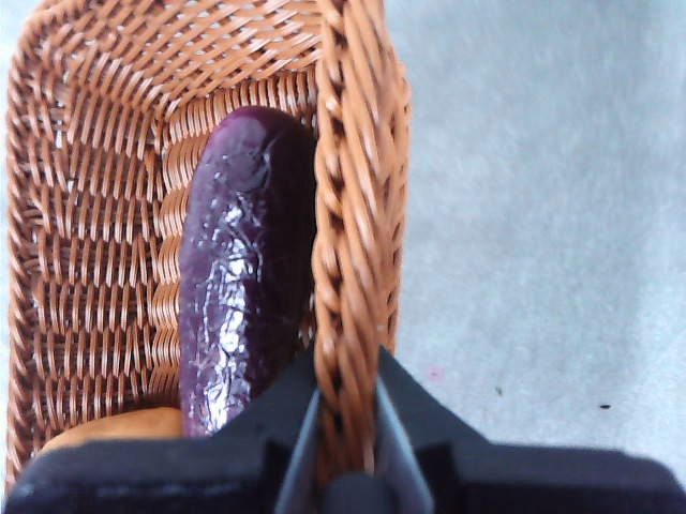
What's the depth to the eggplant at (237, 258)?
157 millimeters.
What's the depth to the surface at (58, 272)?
228 millimeters.
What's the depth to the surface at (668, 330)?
250 millimeters.
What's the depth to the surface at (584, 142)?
277 millimeters.
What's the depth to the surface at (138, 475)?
54 millimeters.
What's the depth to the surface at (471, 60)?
312 millimeters.
